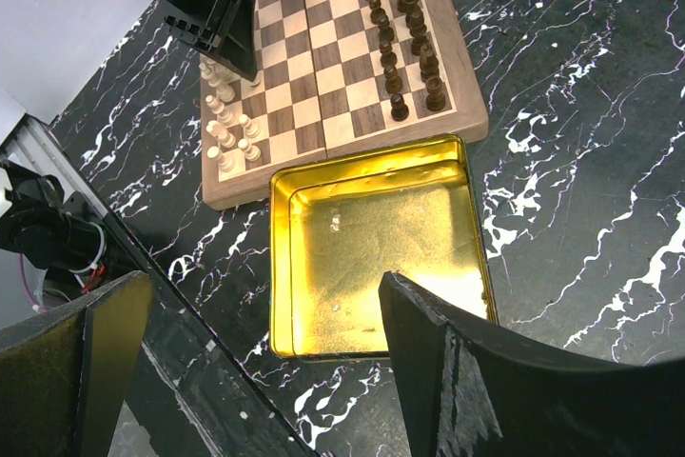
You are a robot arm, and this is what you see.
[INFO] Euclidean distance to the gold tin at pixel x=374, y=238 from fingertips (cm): 25
